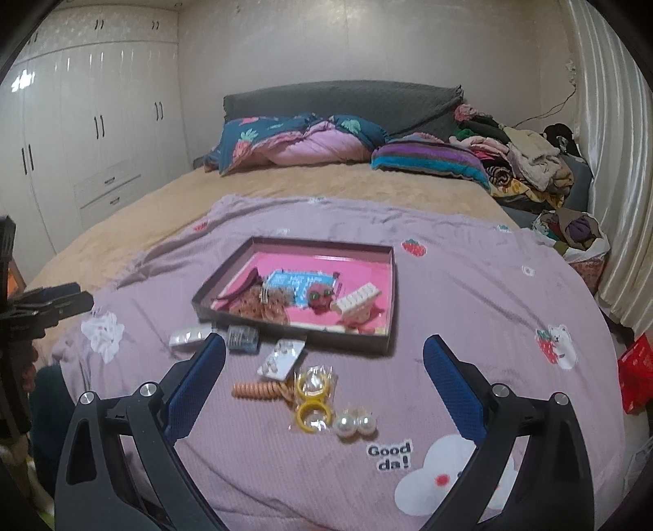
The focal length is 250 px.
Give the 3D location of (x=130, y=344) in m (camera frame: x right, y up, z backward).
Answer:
(-0.329, -0.129, -0.316)

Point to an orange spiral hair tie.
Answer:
(255,389)

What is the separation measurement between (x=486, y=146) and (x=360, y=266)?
1463 mm

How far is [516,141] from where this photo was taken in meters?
1.224

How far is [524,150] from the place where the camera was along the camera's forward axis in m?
1.150

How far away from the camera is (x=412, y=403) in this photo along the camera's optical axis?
0.244 metres

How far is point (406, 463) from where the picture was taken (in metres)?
0.187

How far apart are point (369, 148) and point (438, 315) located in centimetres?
118.4

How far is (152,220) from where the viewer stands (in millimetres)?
823

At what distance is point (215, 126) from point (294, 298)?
2.722 m

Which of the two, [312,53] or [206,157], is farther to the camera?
[312,53]

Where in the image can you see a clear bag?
(312, 398)

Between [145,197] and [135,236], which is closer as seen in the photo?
[135,236]

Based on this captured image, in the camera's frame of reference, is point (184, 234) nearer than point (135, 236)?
Yes

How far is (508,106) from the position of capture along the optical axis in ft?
4.566

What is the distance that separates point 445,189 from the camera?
918mm

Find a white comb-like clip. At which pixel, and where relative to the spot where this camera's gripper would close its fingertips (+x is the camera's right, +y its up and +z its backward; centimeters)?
[357, 300], offset (4.5, -0.8, -21.8)

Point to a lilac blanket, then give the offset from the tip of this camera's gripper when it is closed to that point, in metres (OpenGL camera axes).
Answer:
(469,286), offset (0.261, 0.004, -0.271)

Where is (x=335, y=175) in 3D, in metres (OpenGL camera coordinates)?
(0.052, 0.425, -1.099)

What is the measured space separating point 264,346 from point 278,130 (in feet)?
4.235

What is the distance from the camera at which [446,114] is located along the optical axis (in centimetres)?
157.8

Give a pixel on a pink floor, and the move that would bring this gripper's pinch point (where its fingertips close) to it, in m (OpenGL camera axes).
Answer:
(380, 277), offset (0.101, 0.019, -0.318)
